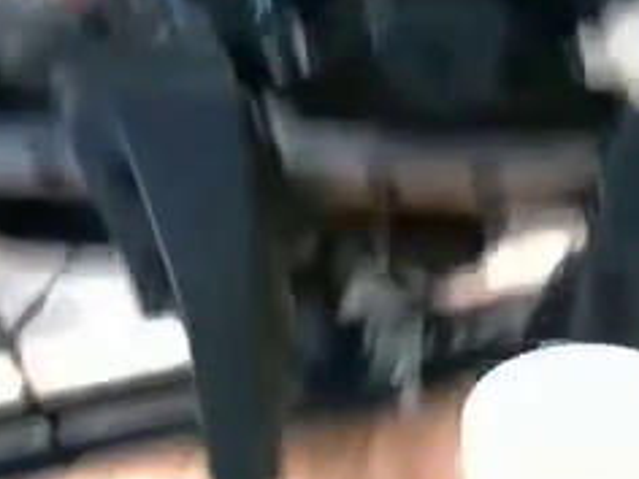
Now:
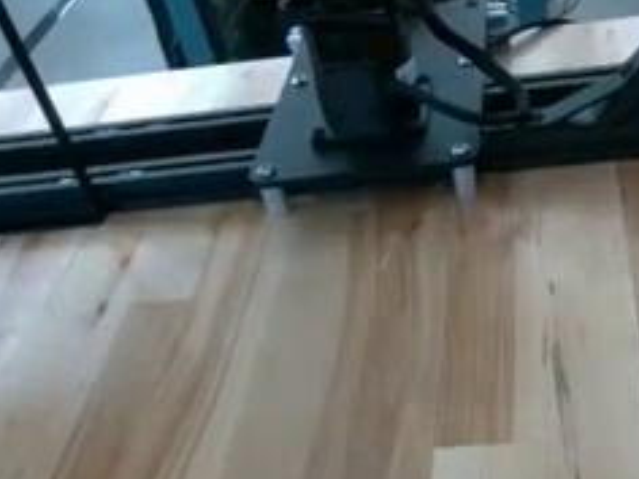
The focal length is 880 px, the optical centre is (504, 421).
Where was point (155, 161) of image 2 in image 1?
[121, 410]
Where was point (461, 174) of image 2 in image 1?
[407, 389]
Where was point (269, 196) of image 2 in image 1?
hidden
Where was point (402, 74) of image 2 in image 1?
[349, 309]
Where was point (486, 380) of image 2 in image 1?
out of view
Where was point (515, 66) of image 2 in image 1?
[452, 291]
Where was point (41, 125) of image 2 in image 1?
[13, 396]
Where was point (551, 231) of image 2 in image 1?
hidden
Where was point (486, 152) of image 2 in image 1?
[428, 368]
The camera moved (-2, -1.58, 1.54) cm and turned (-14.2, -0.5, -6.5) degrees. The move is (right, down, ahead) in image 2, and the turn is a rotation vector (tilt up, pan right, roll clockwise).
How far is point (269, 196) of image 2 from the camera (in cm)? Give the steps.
Same point in image 1: hidden, so can't triangulate
Depth: about 49.5 cm
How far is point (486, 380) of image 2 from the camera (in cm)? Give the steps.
Same point in image 1: out of view, so can't triangulate
Depth: about 38.9 cm
